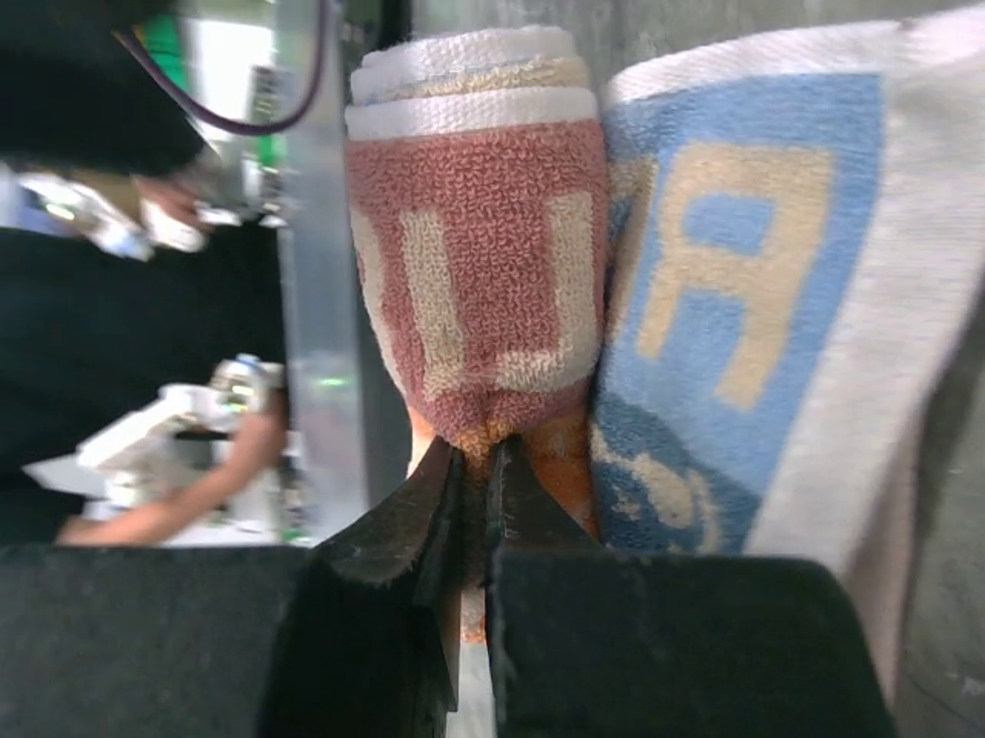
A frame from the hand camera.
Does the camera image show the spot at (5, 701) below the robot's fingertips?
Yes.
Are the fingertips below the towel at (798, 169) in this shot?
Yes.
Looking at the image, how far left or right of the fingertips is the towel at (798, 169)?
It comes to 4.9 centimeters right.
